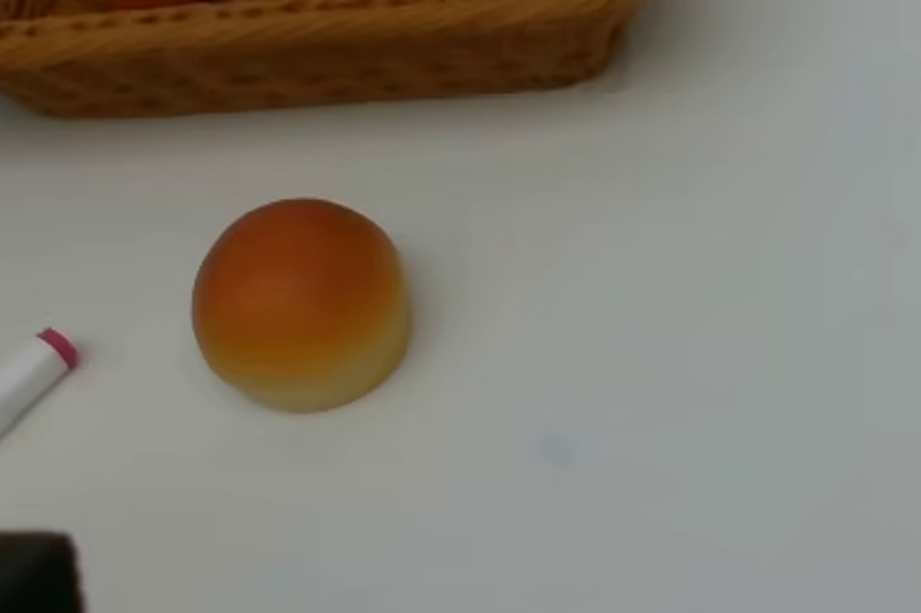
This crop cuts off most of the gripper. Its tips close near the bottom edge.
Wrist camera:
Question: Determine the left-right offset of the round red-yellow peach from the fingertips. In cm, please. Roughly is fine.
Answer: 9 centimetres left, more or less.

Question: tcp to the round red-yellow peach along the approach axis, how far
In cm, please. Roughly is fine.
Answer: Approximately 30 centimetres.

